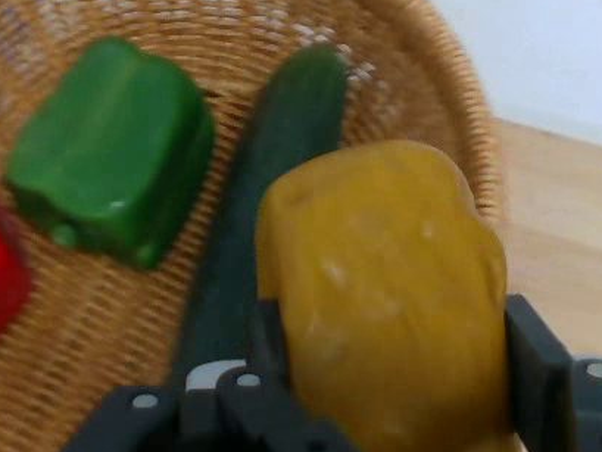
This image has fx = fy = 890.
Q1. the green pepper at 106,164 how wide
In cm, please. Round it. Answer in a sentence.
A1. The width across the green pepper at 106,164 works out to 7 cm.

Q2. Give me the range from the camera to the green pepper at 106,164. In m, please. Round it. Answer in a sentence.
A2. Seen from the camera, the green pepper at 106,164 lies at a depth of 0.31 m.

